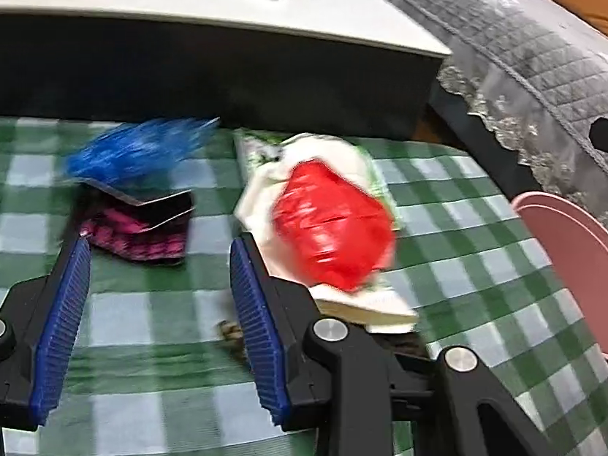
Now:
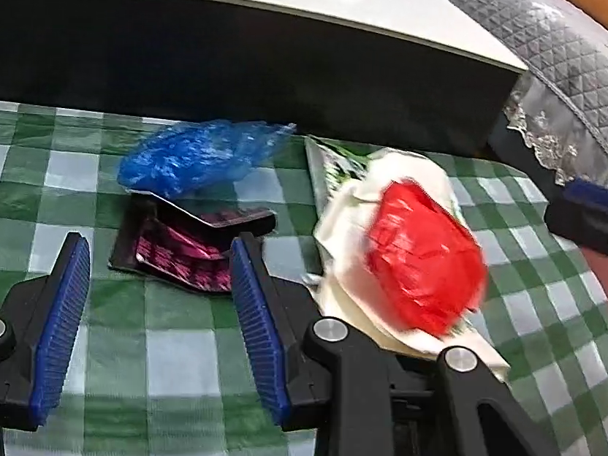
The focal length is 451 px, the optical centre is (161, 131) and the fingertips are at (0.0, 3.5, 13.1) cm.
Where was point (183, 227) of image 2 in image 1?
[119, 209]
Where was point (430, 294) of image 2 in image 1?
[332, 254]
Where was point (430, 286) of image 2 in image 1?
[332, 247]
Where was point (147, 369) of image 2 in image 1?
[92, 328]
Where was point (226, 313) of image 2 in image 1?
[159, 279]
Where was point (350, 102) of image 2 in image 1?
[283, 99]
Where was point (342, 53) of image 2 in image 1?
[268, 55]
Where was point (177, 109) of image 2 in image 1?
[122, 114]
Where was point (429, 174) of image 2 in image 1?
[341, 153]
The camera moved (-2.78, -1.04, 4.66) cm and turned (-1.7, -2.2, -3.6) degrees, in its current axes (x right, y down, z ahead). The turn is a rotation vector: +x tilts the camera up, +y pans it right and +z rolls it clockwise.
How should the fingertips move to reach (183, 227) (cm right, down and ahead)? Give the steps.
Match in image 1: (119, 209)
Lens distortion: small
Corrected for the turn = (119, 209) rotated by (1.7, 2.2, 3.6) degrees = (132, 193)
Shift in x = 132 − 183 = -51 px
Pixels from centre = 132 − 161 = -29 px
Depth = (focal length × move right − pixels from centre × move ahead) ÷ shift = (451 × (-2.78) − (-29) × 4.66) ÷ (-51) = (-1253.78 − (-135.14)) ÷ (-51) = -1118.64 ÷ (-51) = 21.9 cm
Right of the camera = (x − centre x) × depth ÷ focal length = (183 − 161) × 21.9 ÷ 451 = 1.1 cm
Down from the camera = (y − centre y) × depth ÷ focal length = (227 − 131) × 21.9 ÷ 451 = 4.7 cm
Offset = (right, down, depth) − fingertips = (1.1, 4.7, 21.9) − (0.0, 3.5, 13.1) = (1.1, 1.2, 8.8) cm
Is that point where the fingertips would close? no
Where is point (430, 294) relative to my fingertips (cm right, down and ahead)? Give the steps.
Match in image 1: (332, 254)
Lens distortion: too large to triangulate
Depth ≈ 16.8 cm
Right of the camera ≈ 12.2 cm
Down from the camera ≈ 7.4 cm
Offset = (right, down, depth) − fingertips = (12.2, 7.4, 16.8) − (0.0, 3.5, 13.1) = (12.2, 3.9, 3.7) cm
Is that point where the fingertips would close? no
